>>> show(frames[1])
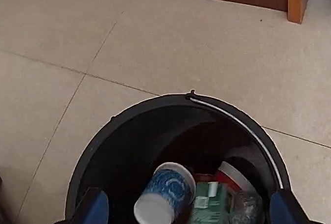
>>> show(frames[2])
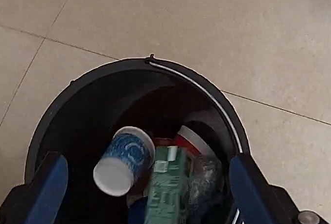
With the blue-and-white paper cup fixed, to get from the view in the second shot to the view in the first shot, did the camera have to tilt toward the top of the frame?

yes

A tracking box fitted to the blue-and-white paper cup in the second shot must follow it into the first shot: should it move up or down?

down

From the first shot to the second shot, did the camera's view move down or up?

down

